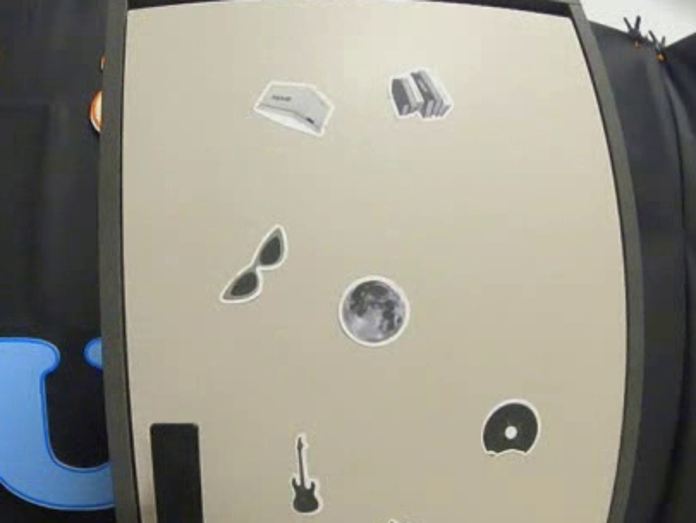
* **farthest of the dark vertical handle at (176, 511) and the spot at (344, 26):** The spot at (344, 26).
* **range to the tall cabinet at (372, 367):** 0.355 meters.
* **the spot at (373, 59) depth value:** 0.387 meters.
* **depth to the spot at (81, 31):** 0.935 meters.
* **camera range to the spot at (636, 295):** 0.382 meters.
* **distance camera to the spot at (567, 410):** 0.365 meters.
